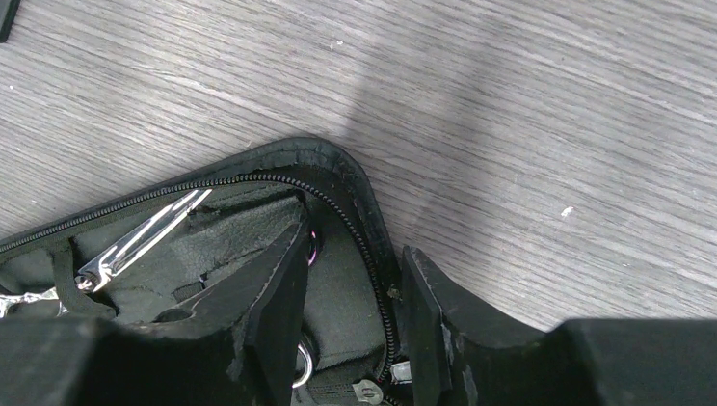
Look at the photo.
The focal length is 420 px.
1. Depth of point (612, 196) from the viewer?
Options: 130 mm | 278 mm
130 mm
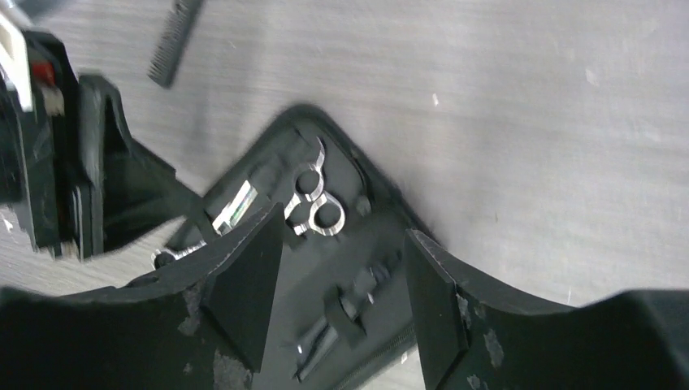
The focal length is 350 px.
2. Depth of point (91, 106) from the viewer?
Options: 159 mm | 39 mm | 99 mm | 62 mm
159 mm
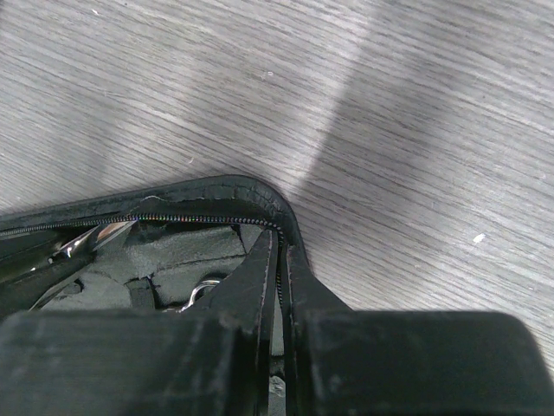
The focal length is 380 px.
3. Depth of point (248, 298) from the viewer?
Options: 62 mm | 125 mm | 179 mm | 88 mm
88 mm
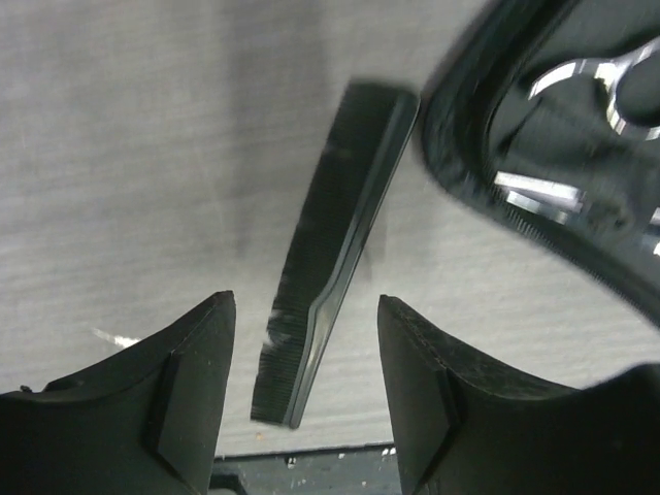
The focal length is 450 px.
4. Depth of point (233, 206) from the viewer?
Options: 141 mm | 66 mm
141 mm
